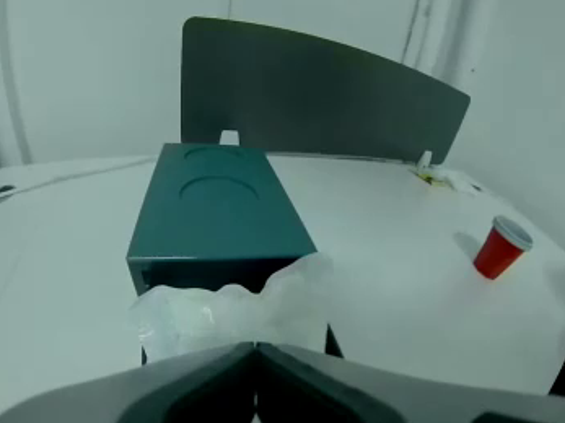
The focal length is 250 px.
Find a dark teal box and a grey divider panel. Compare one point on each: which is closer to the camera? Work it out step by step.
Dark teal box: at (218, 217), depth ≈ 22.1 cm
Grey divider panel: at (319, 93), depth ≈ 46.0 cm
Comparison: 22.1 < 46.0
Closer to the camera: dark teal box
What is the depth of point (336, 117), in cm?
50.5
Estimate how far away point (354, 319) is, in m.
0.23
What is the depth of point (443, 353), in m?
0.20
